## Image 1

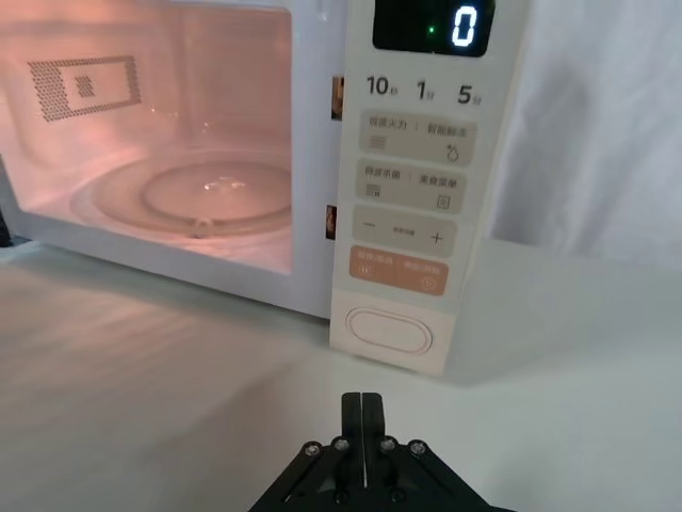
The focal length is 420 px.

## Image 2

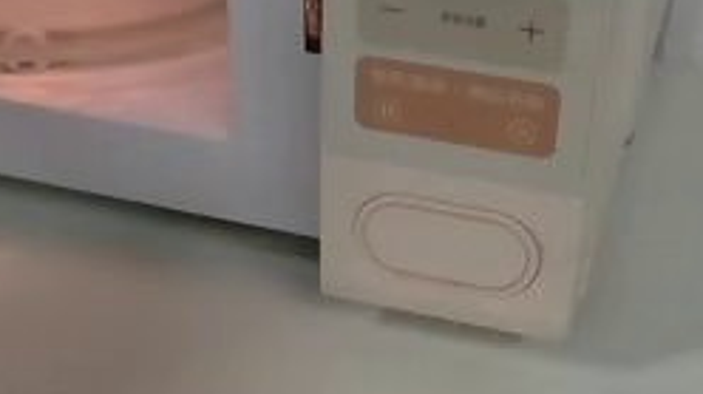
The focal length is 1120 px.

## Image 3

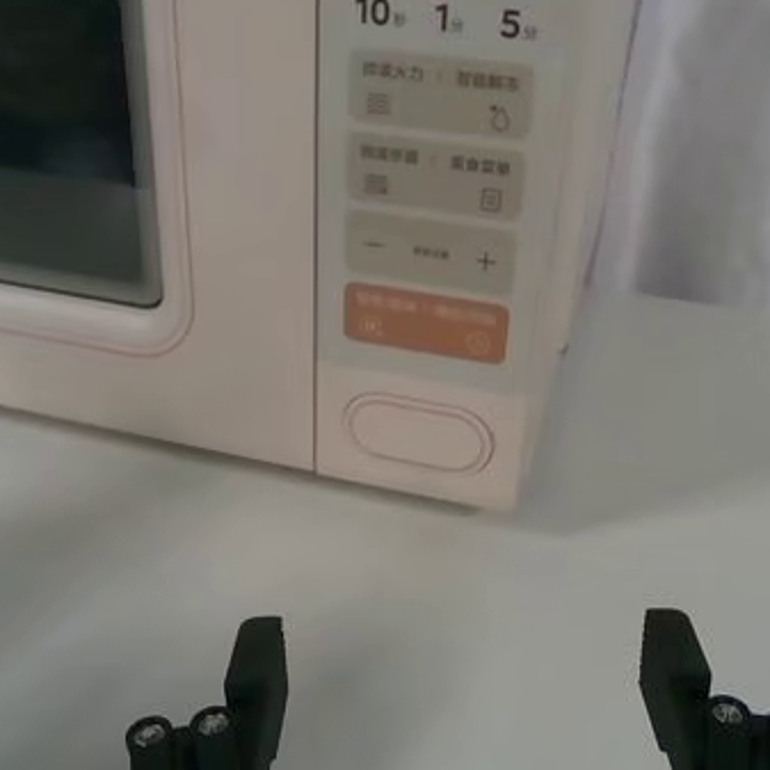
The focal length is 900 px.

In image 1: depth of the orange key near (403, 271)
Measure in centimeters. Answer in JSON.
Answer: {"estimate_cm": 25.0}
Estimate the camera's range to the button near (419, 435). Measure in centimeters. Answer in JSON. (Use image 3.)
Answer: {"estimate_cm": 33.7}
